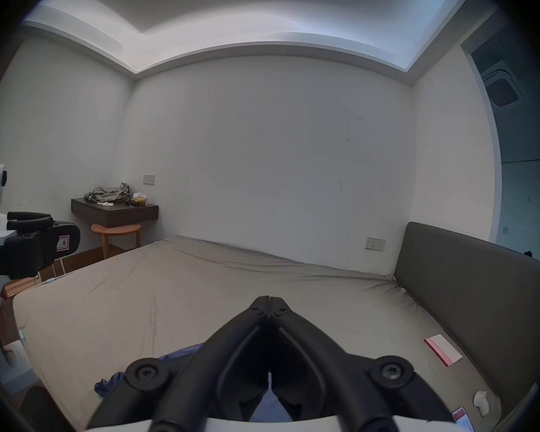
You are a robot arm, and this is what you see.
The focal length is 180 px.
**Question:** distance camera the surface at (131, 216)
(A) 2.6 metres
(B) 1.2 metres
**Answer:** (B) 1.2 metres

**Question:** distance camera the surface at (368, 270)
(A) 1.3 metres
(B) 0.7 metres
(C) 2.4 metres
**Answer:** (A) 1.3 metres

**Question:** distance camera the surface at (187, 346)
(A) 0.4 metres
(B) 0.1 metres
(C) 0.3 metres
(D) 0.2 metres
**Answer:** (A) 0.4 metres

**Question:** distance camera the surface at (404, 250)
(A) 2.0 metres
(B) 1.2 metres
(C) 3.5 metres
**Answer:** (B) 1.2 metres

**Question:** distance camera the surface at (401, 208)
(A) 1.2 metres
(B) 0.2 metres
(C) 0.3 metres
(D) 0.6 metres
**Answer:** (A) 1.2 metres

